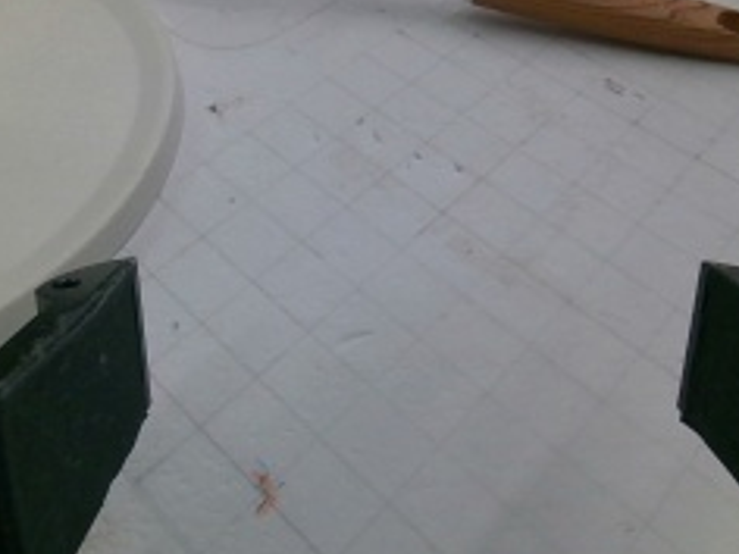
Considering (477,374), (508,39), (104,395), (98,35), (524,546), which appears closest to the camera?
(104,395)

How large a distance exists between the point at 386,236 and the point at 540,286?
0.048 meters

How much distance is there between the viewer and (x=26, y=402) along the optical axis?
67mm

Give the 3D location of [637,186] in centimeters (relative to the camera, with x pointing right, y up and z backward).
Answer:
(8.7, 3.0, -22.4)

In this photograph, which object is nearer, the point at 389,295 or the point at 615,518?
the point at 615,518

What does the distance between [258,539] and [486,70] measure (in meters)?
0.182

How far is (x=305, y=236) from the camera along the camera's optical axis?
0.208m

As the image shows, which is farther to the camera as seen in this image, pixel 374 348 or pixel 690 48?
pixel 690 48

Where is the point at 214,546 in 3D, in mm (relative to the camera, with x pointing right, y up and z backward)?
(-36, -63, -158)

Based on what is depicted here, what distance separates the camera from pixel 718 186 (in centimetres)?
22.5

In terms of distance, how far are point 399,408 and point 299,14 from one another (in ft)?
0.565

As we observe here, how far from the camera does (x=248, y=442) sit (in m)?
0.172

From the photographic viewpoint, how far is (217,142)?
0.755 feet

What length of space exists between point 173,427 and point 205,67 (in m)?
0.141

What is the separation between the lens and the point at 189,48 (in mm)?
257

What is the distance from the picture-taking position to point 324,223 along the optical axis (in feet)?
0.693

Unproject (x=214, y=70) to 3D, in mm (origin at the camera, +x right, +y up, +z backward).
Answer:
(-58, 77, -250)

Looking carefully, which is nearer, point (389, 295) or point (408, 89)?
point (389, 295)

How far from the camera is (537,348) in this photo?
0.189m

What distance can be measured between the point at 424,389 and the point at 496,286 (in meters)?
0.040

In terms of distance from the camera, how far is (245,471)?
6.60 inches

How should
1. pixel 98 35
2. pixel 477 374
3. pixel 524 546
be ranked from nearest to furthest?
pixel 524 546, pixel 477 374, pixel 98 35

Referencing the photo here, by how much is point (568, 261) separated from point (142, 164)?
135 millimetres
